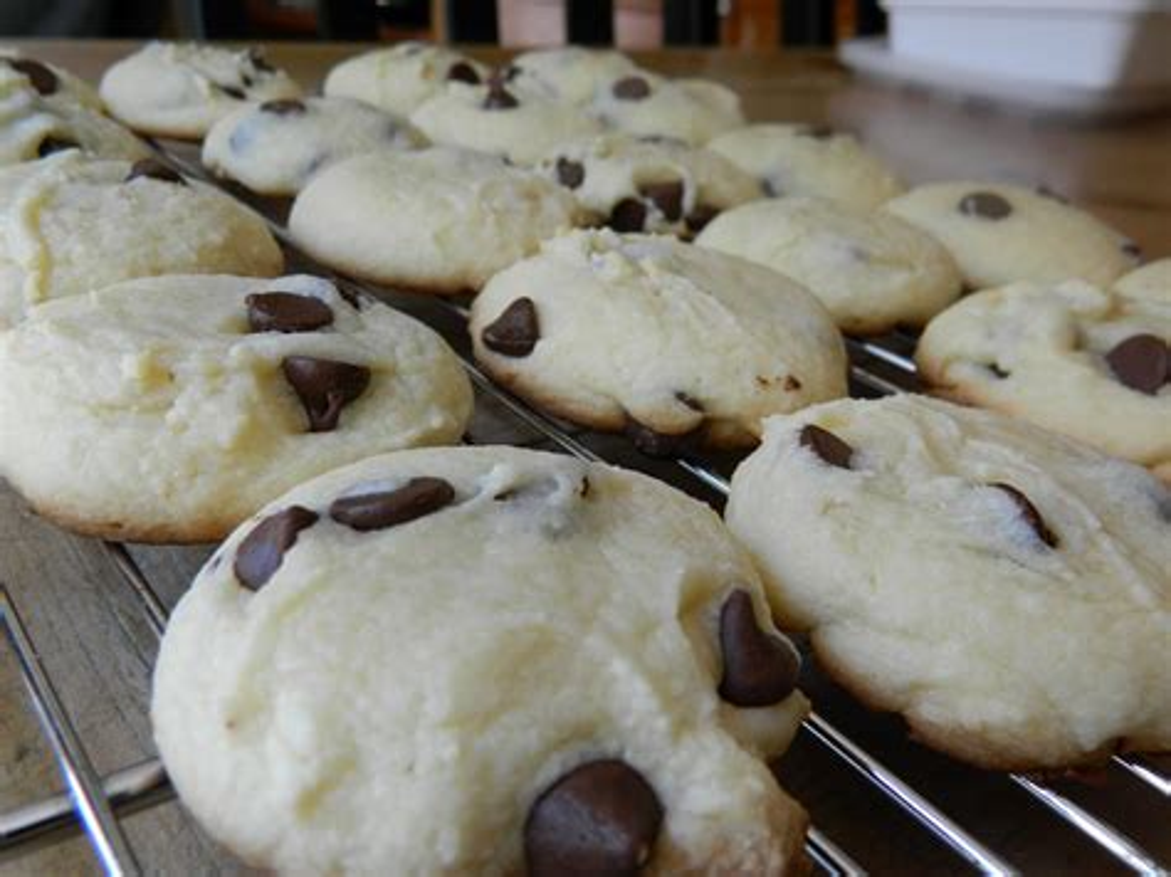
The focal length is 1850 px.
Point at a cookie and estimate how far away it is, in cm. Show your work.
Pixel: (658, 339)
Endpoints: (475, 314), (841, 364)
Apparent size = sqrt((841 - 475)**2 + (364 - 314)**2) = 369 px
Actual size ~ 5.3 cm
Depth = focal length * actual size / apparent size = 1850 * 5.3 / 369 = 26.6 cm
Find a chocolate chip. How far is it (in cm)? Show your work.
Pixel: (394, 505)
Endpoints: (332, 517), (453, 492)
Apparent size = sqrt((453 - 332)**2 + (517 - 492)**2) = 124 px
Actual size ~ 1.3 cm
Depth = focal length * actual size / apparent size = 1850 * 1.3 / 124 = 19.4 cm
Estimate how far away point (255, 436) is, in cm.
22.8
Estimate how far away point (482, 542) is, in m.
0.197
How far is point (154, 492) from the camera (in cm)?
22.5
